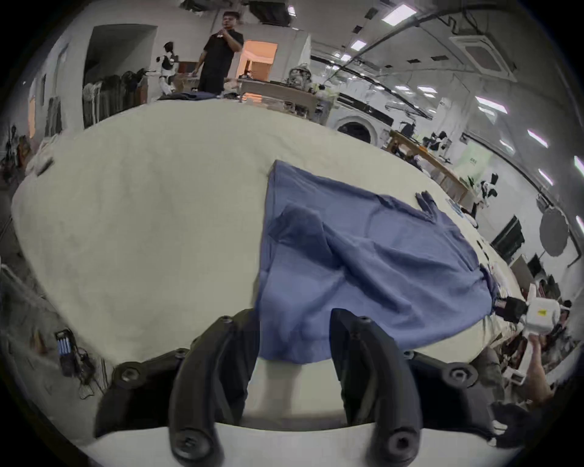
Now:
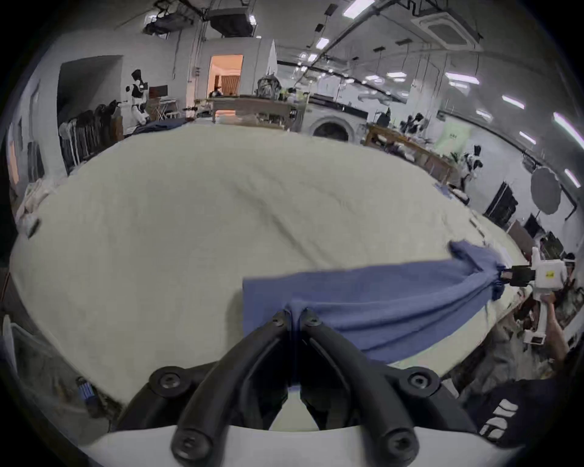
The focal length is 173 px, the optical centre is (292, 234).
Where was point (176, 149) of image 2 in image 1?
[202, 117]
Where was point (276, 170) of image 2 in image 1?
[299, 152]
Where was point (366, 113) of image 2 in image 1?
[391, 120]
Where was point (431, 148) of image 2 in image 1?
[450, 168]
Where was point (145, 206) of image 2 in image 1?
[165, 159]
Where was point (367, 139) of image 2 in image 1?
[388, 147]
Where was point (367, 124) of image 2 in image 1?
[391, 131]
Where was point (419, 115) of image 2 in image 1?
[443, 133]
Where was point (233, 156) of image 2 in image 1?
[258, 132]
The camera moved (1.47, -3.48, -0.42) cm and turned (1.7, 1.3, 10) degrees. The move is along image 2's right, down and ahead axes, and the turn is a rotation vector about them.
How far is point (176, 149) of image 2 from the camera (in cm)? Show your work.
Same point in image 1: (202, 117)
Lens distortion: too large to triangulate
Estimated depth ~ 44.2 cm
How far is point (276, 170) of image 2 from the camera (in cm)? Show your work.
Same point in image 1: (299, 152)
Lens distortion: too large to triangulate
Estimated depth ~ 42.4 cm
